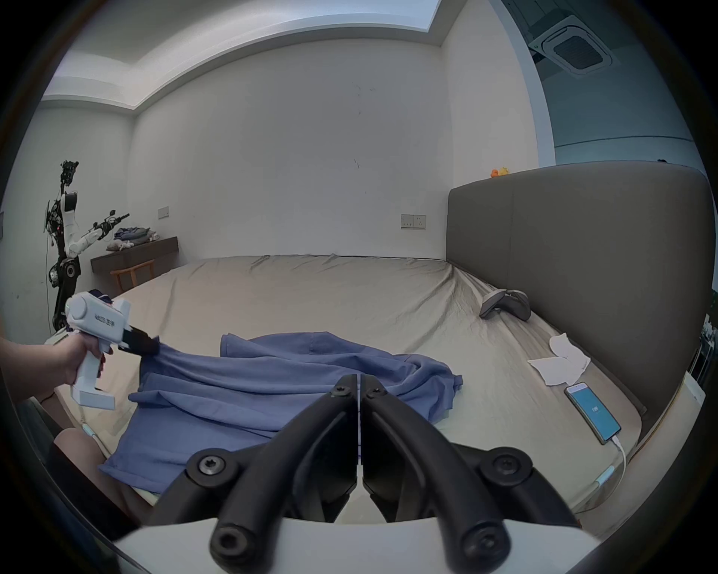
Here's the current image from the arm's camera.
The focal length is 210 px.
How far is point column 441, row 302 from where the picture was taken? -> 686 millimeters.
Please give distance of point column 423, row 359 from point column 317, row 422. -> 276 millimeters.
What's the straight distance from point column 388, row 111 over to point column 230, row 391? -> 1658 millimeters.
Of the two, point column 317, row 422 and point column 241, row 133, which is closest to the camera? -> Point column 317, row 422.
What is the depth value of point column 423, row 359? -> 309 millimeters.
How much distance separates the camera from point column 230, row 391? -> 281 millimeters.
i need the depth for point column 341, row 364 -> 343 millimeters.
What's the 3D distance point column 241, row 133 to point column 341, row 364? -> 1731 millimeters.
